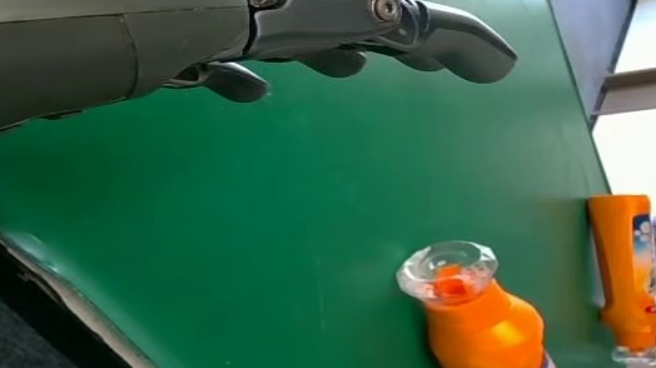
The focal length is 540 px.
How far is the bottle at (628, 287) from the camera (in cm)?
57.5
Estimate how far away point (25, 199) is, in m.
0.171
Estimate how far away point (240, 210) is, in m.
0.240
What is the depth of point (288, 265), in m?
0.260
